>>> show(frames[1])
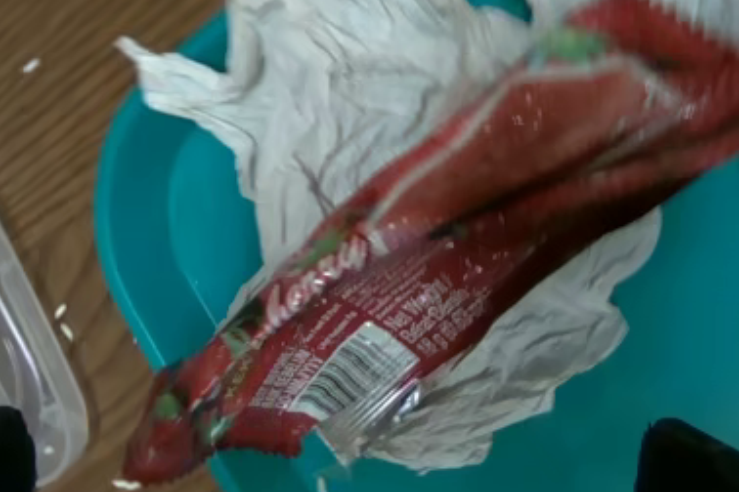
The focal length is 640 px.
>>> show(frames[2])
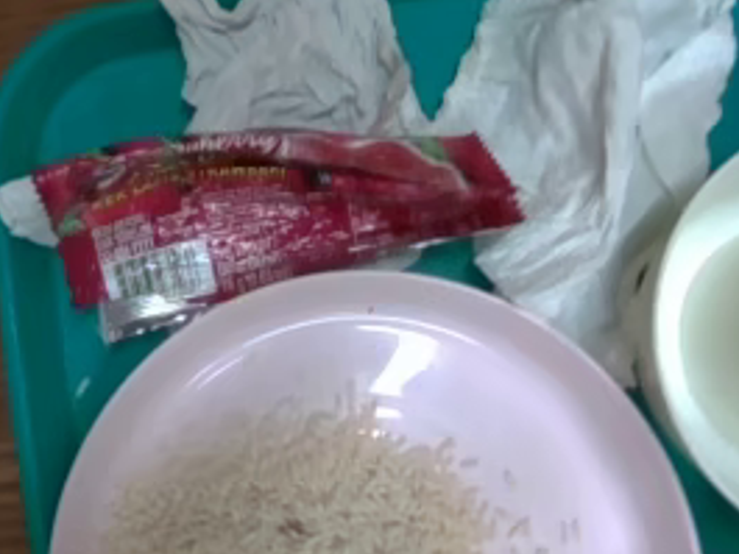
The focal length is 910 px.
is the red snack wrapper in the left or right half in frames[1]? right
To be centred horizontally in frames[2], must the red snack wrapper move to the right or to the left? right
